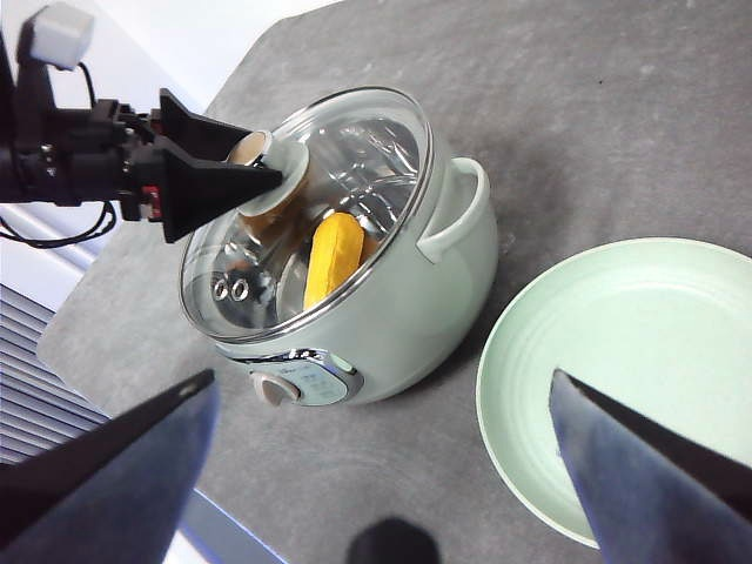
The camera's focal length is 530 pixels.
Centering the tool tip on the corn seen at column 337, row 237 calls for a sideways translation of 40 millimeters left.
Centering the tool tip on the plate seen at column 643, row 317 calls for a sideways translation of 173 millimeters right.
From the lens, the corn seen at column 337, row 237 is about 452 millimeters away.
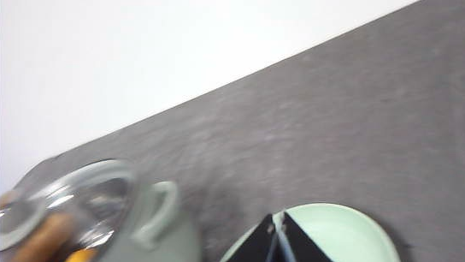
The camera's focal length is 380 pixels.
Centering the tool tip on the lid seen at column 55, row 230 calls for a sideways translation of 275 millimeters left.
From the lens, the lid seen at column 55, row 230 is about 480 millimeters away.
